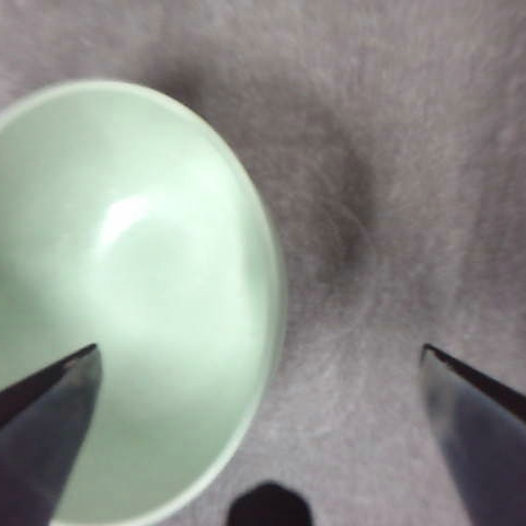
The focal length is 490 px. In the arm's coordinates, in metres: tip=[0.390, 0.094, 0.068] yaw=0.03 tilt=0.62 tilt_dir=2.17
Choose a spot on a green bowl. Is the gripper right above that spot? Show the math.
Green bowl: at (98, 218)
Going straight down, the gripper lands at: (266, 356)
Offset right in the picture ≈ -0.085 m
Offset up in the picture ≈ 0.052 m
Picture right, in the arm's axes = (cos(yaw), sin(yaw)) = (cos(0.03), sin(0.03)) = (1.000, 0.030)
Picture up, in the arm's axes = (-sin(yaw), cos(yaw)) = (-0.030, 1.000)
Move = offset right × picture right + offset up × picture up = -0.085 × (1.000, 0.030) + 0.052 × (-0.030, 1.000) = (-0.087, 0.049) m
New position = tip + move = (0.390, 0.094) + (-0.087, 0.049) = (0.303, 0.143) m
Distance to move = √((-0.087)² + 0.049²) = 0.100 m
Lined up (within 0.02 m)? 0.100 ≥ 0.02, so no
